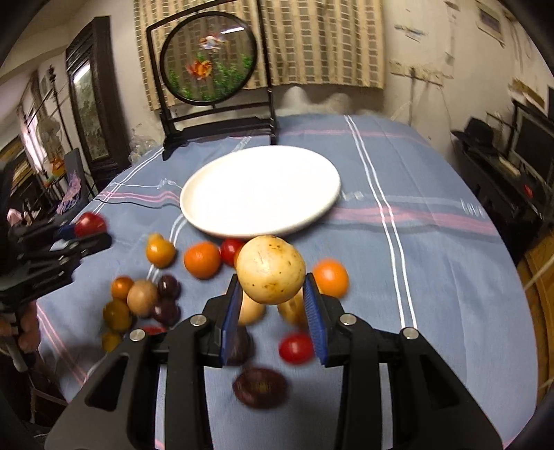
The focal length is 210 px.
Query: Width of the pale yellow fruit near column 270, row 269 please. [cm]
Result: 3.7 cm
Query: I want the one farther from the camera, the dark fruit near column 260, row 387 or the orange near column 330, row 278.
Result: The orange
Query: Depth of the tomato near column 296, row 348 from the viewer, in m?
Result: 0.148 m
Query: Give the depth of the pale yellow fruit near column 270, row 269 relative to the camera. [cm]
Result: 10.0 cm
